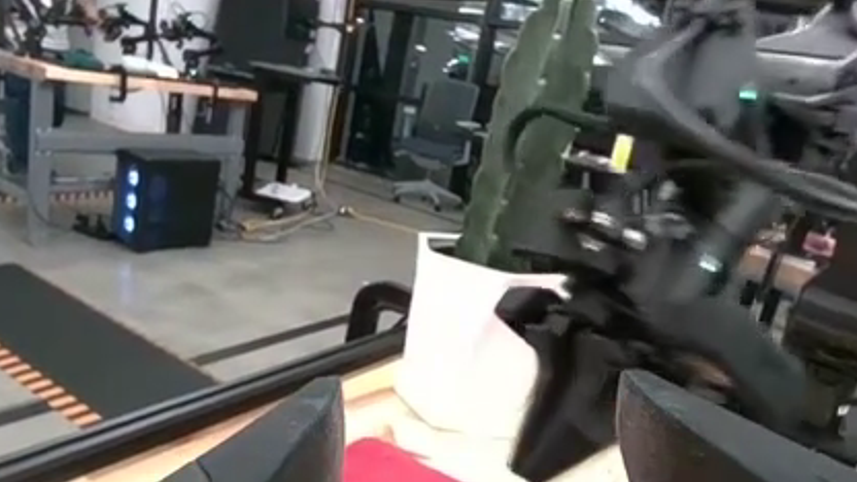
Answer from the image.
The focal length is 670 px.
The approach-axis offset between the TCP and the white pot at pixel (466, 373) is thirty-nine centimetres.
